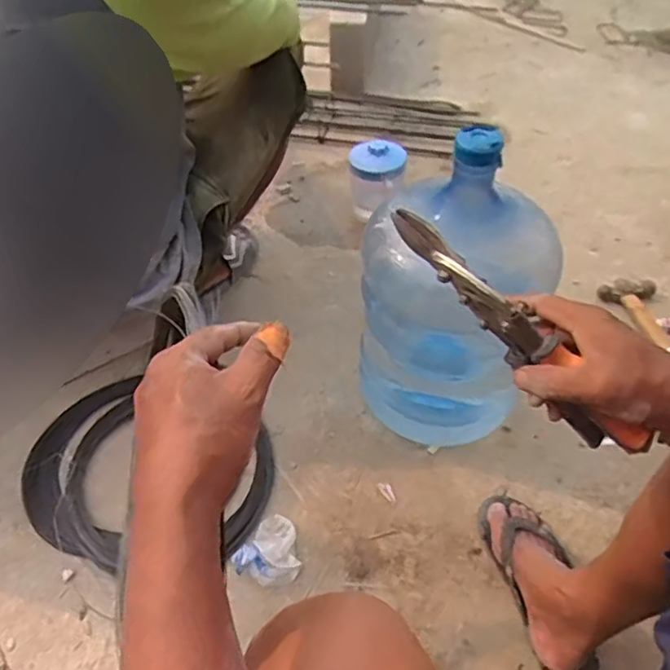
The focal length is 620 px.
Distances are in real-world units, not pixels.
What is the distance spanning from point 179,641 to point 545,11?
8.048ft

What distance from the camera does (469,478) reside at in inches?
38.72

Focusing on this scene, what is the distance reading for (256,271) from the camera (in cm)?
134.8

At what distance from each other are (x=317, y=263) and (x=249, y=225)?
21.2cm

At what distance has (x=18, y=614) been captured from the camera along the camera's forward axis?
0.860 m

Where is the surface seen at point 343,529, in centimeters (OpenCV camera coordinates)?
(1.3, 29.6, 94.1)

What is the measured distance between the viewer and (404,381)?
0.934m

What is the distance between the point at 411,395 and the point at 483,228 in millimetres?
278

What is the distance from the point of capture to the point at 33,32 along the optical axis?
82.3 centimetres

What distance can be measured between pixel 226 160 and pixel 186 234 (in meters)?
0.144

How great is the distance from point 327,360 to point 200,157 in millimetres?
437

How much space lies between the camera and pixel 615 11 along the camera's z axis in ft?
7.108

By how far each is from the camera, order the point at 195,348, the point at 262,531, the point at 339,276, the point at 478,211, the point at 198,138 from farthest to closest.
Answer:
the point at 339,276, the point at 198,138, the point at 262,531, the point at 478,211, the point at 195,348

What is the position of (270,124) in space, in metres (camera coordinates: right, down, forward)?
(-0.112, -0.364, 1.066)

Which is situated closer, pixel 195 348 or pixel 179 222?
pixel 195 348

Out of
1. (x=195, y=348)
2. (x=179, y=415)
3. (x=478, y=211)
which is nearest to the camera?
(x=179, y=415)

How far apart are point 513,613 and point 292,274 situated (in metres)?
0.786

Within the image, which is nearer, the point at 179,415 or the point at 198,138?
the point at 179,415

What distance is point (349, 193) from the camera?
4.928 feet

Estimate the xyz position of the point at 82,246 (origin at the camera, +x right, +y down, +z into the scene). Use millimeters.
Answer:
(-412, -144, 1009)

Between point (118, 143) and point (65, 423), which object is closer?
point (118, 143)

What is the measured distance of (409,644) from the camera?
0.366 meters

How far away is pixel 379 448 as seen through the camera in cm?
103.1
